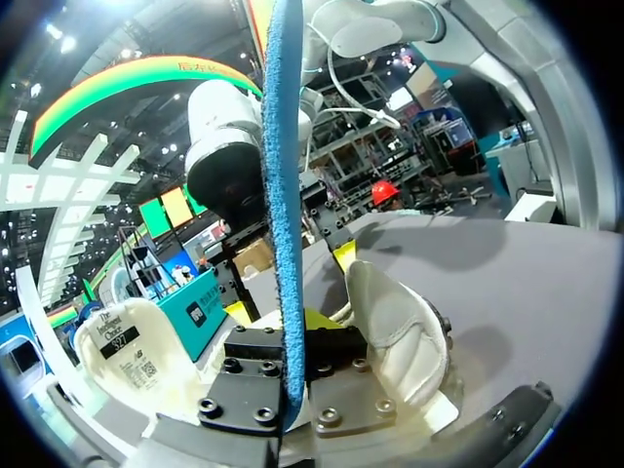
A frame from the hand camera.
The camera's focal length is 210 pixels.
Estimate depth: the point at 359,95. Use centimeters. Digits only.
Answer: 218.2
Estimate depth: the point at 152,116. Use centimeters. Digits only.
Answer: 362.3
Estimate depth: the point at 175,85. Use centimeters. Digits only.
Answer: 312.5
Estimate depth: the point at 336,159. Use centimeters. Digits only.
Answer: 230.9
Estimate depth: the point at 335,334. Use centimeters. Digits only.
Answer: 7.8
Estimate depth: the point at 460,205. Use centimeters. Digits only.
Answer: 210.3
